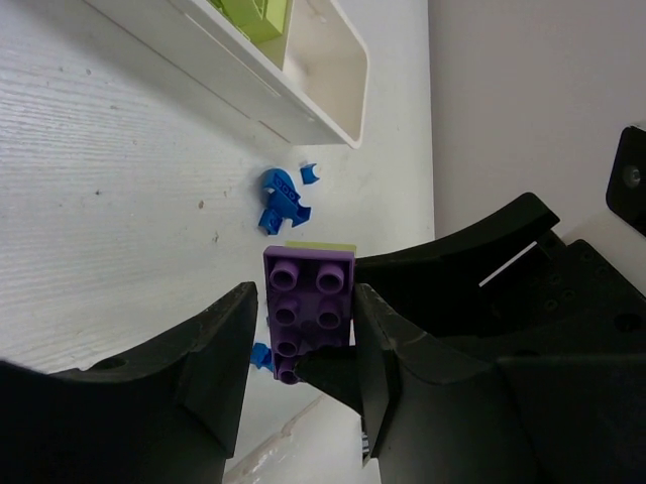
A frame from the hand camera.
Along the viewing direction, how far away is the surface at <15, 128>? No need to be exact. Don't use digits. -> one hundred seventy-six millimetres
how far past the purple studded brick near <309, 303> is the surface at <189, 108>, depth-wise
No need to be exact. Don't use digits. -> one hundred eleven millimetres
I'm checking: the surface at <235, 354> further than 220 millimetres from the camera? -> no
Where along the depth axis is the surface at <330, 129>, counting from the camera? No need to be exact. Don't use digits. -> two hundred ninety-eight millimetres
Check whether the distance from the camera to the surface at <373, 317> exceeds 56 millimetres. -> yes
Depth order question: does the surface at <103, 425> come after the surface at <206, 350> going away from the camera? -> no
